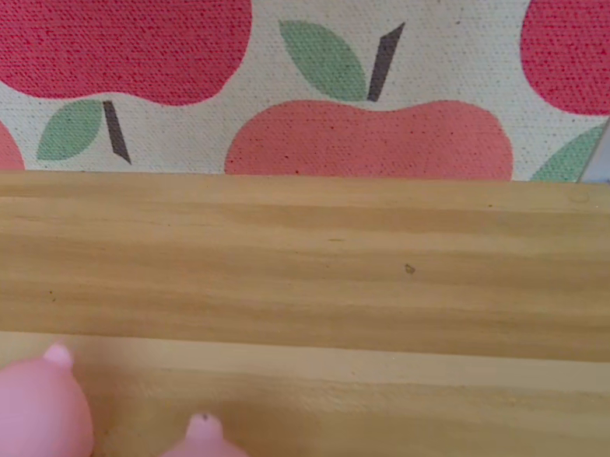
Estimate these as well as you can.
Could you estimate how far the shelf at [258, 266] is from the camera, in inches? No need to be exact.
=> 7 in
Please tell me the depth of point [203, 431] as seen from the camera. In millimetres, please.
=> 106 mm
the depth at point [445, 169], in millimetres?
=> 369 mm
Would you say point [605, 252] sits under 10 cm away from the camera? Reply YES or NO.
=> NO
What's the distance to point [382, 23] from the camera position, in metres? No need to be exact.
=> 0.31 m
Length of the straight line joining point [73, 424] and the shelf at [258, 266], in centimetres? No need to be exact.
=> 8 cm
